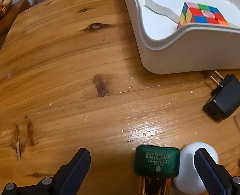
am i right that the puzzle cube at (202, 15) is further from camera than the green-capped bottle at (156, 169)
=> Yes
In terms of distance to the camera, which is greater: the spot at pixel (49, 148) or the white bin at (212, 51)?
=> The spot at pixel (49, 148)
What is the distance between the camera and the spot at pixel (53, 163)?
=> Roughly 14.1 cm
Distance of the spot at pixel (47, 111) from the lens?
=> Roughly 16.6 cm
How much distance separates the camera from the spot at pixel (76, 125)?
=> Roughly 15.6 cm
